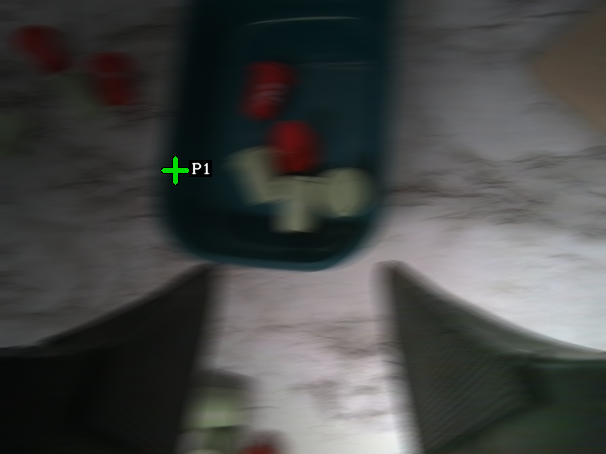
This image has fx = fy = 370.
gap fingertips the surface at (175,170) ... 6.9 inches.
